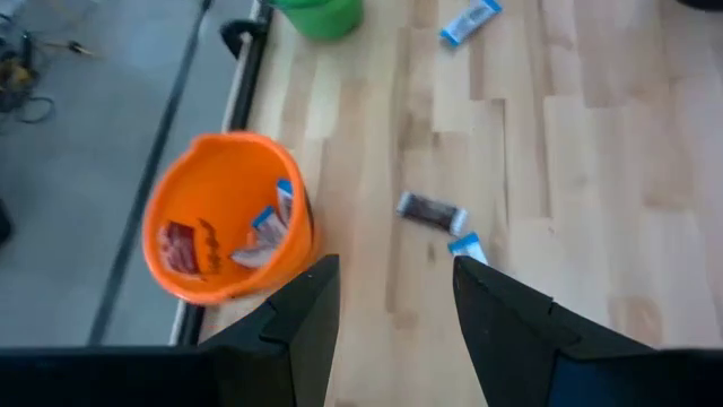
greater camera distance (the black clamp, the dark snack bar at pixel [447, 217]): The black clamp.
